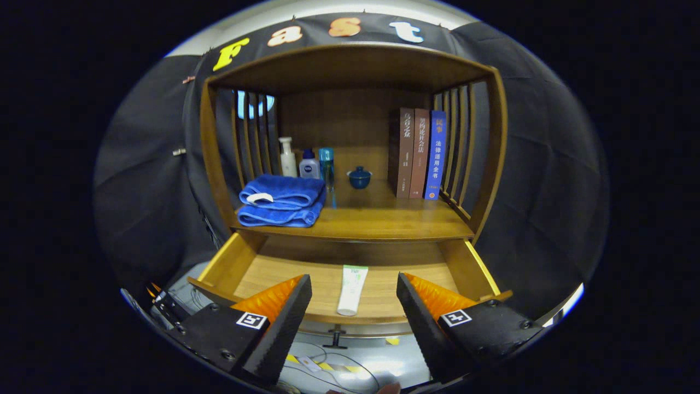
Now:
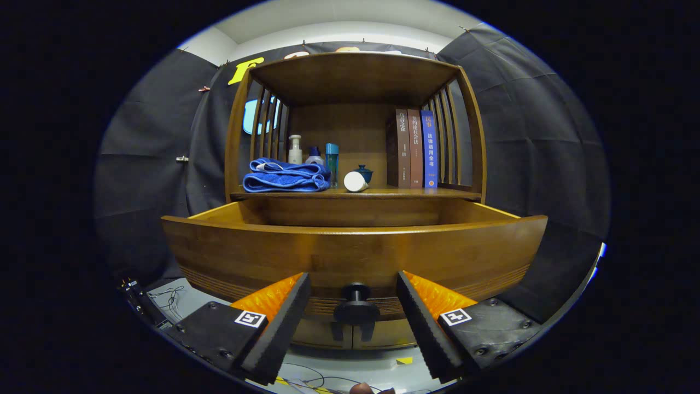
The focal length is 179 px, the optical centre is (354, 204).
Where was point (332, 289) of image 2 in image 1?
[322, 332]
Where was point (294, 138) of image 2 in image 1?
[284, 141]
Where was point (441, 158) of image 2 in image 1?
[448, 165]
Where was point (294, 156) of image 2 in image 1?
[286, 163]
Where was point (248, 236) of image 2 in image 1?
hidden
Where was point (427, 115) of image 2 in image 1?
[439, 118]
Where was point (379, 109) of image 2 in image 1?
[383, 97]
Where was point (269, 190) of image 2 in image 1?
[263, 224]
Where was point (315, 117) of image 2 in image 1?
[308, 106]
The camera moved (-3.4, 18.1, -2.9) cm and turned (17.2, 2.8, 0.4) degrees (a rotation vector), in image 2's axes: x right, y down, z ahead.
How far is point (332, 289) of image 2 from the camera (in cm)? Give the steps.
In image 1: (322, 332)
Lens distortion: too large to triangulate
Estimated depth ~ 15.3 cm
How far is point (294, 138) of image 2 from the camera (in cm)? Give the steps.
In image 1: (284, 141)
Lens distortion: too large to triangulate
Estimated depth ~ 50.6 cm
